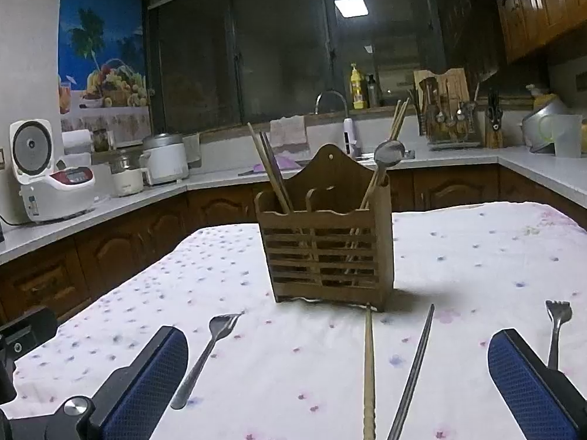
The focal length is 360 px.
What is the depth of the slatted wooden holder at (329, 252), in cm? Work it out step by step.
Real span ≈ 18.6 cm
Edges: (320, 149), (327, 300)
Span in pixels = √((327 − 320)² + (300 − 149)²) = 151 px
Distance from the camera = focal length × real span ÷ span in pixels = 360 × 18.6 ÷ 151 = 44.3 cm
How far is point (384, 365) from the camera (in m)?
0.30
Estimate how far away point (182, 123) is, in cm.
235.3
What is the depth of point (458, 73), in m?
1.75
